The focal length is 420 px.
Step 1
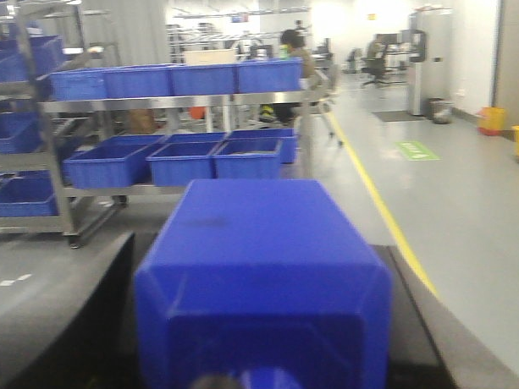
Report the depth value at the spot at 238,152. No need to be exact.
About 2.5 meters
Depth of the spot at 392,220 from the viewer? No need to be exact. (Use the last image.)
About 2.6 meters
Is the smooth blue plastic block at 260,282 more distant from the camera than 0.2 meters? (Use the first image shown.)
No
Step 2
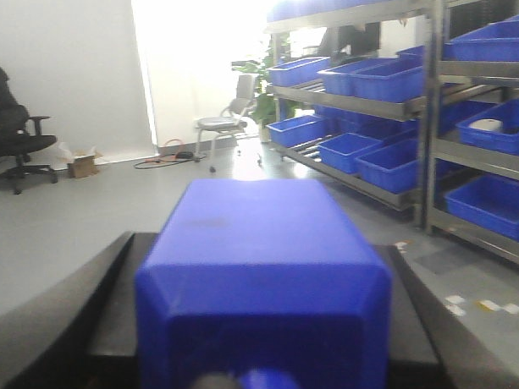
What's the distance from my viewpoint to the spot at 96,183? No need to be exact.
About 3.6 meters
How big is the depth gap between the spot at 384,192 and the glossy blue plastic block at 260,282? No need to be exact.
About 2.4 meters
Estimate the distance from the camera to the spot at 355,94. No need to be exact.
About 2.6 meters
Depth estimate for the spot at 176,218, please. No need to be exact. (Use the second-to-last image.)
About 0.1 meters
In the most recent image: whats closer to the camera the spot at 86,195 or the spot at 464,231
The spot at 464,231
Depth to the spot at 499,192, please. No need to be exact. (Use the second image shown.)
About 2.2 meters
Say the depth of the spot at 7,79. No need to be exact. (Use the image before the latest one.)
About 2.2 meters
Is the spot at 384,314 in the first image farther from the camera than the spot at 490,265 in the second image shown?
No
